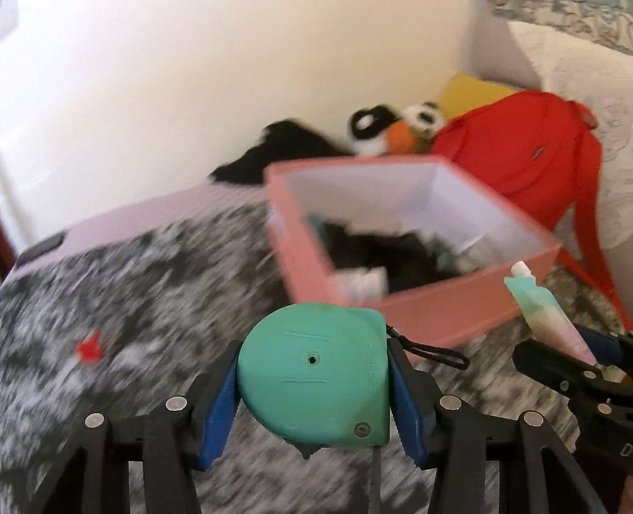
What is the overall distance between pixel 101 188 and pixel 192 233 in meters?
0.435

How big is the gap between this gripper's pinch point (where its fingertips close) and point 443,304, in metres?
0.148

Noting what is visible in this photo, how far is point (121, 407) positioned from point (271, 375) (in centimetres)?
27.0

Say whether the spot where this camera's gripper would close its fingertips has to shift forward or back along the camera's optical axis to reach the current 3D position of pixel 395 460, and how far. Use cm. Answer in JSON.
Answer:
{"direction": "forward", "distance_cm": 7.4}

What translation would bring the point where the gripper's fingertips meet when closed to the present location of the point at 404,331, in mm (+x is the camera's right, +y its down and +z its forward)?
(81, 24, 99)

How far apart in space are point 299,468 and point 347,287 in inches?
7.74

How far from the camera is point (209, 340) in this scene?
12.06 inches

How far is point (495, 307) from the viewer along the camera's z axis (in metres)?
0.278

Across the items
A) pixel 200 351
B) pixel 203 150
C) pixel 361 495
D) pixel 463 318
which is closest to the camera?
pixel 361 495

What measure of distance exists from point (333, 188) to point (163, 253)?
0.315 metres

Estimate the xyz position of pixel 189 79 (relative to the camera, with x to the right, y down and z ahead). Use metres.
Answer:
(-0.308, -0.465, 0.524)

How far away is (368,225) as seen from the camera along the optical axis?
0.485m

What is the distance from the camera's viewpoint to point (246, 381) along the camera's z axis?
0.090m

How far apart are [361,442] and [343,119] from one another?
2.640 feet

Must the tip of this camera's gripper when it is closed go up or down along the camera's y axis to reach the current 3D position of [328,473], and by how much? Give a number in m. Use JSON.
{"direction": "down", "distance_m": 0.156}

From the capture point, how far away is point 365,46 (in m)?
0.588

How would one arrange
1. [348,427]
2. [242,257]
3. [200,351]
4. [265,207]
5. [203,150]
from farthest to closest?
[203,150], [265,207], [242,257], [200,351], [348,427]

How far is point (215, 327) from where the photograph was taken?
32.2 cm

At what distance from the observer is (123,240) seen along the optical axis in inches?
18.08

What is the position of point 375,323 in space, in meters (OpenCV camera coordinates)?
(0.024, 0.022, 0.100)

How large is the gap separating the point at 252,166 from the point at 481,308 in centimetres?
61.0

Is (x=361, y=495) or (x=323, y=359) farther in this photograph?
(x=361, y=495)

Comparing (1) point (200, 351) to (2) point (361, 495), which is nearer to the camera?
(2) point (361, 495)

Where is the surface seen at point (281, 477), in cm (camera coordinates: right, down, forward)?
(-2.8, 19.4, 19.5)

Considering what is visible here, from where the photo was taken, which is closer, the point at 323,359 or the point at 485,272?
the point at 323,359

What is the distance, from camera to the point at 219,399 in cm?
7.6

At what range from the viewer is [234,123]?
2.089 ft
